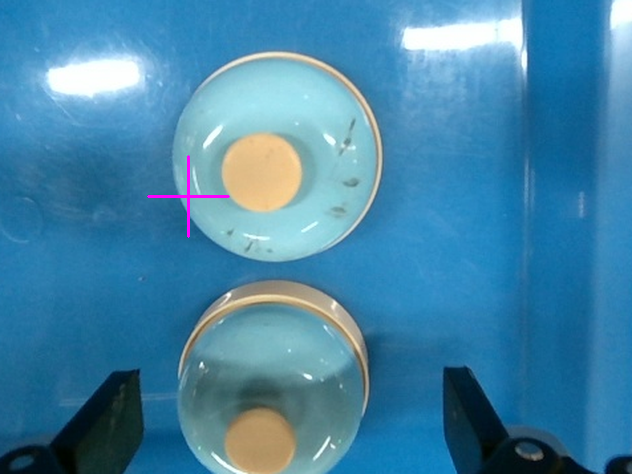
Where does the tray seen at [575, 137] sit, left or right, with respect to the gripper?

To reach the tray seen at [575, 137], the hand has to go right.

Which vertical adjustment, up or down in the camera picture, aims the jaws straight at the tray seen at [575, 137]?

To face the tray seen at [575, 137] head-on, the arm should shift in its camera frame up.

